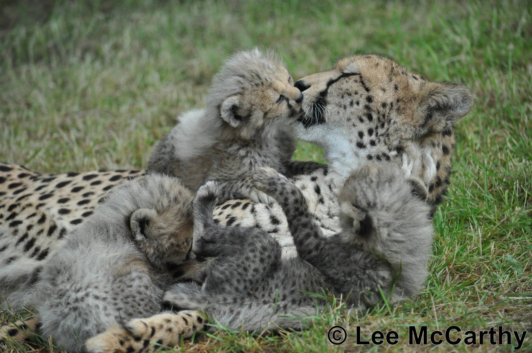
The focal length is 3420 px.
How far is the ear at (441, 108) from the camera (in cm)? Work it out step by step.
Endpoints: (417, 107), (471, 107)
Real size ≈ 7.7 cm
Size in the image = 471 - 417 = 54 px
Depth = focal length × real size / size in the image = 3420 × 7.7 / 54 = 487.7 cm
